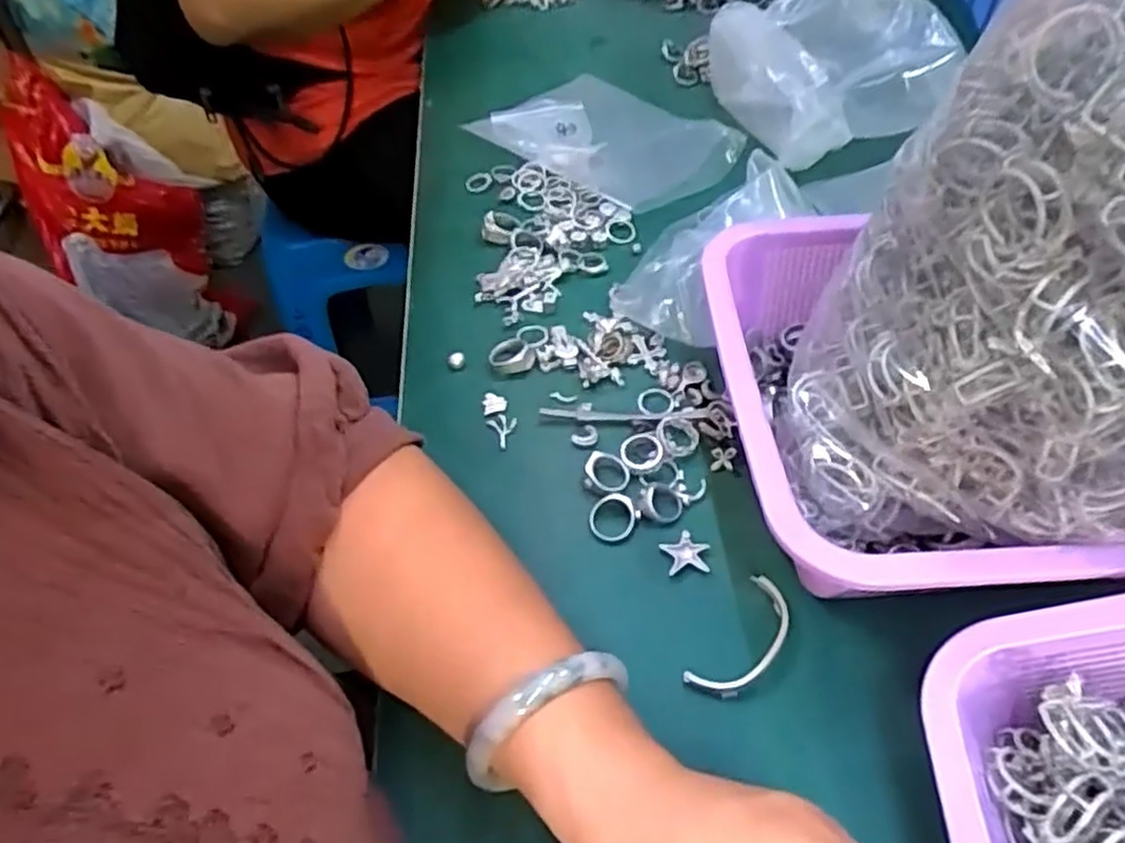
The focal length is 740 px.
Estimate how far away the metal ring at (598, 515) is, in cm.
38.4
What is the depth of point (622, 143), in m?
0.590
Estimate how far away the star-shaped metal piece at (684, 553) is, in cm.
37.3
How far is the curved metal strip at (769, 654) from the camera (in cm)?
34.1
